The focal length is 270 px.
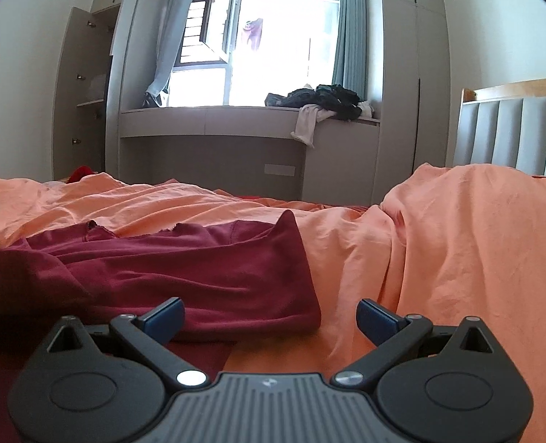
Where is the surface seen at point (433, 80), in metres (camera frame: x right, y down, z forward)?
(1.136, -1.026, 1.465)

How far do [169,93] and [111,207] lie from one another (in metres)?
2.066

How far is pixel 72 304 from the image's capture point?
0.527 feet

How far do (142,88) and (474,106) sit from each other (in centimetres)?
231.8

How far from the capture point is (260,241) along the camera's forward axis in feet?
0.992

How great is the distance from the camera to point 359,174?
168.4 cm

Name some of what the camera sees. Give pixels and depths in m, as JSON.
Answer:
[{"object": "orange bedsheet", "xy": [448, 245], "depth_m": 0.313}, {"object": "maroon garment", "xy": [195, 270], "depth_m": 0.250}, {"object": "tall cupboard", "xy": [83, 93], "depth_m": 1.701}]

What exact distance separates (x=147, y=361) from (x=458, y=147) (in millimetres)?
1469

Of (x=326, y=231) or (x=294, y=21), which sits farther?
(x=294, y=21)

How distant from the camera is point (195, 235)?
1.122ft

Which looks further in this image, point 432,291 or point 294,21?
point 294,21

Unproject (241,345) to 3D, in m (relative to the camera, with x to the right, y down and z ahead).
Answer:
(-0.025, 0.097, 0.195)

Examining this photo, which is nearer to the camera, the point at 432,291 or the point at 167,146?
the point at 432,291

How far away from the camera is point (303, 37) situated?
2176mm

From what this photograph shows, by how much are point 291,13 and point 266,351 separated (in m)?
2.933

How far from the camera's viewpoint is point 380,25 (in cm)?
144.2

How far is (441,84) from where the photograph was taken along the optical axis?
4.799 ft

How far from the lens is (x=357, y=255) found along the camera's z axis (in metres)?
0.286
